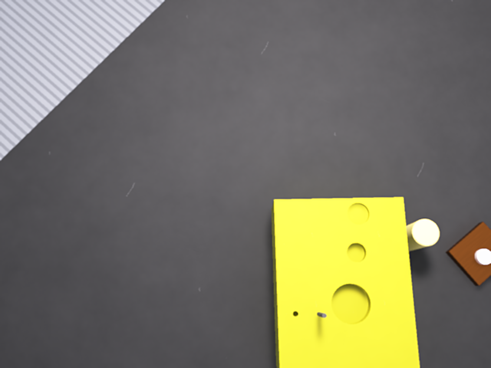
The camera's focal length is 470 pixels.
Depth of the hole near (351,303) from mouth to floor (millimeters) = 13
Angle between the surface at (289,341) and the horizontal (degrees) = 0
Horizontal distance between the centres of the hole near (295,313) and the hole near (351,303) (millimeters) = 66
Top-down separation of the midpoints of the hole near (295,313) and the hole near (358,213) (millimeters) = 141
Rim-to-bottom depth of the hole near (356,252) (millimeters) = 10
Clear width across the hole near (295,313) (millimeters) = 7
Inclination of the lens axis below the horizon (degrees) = 77
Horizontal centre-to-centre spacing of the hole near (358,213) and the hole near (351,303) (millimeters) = 107
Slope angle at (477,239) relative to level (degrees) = 0
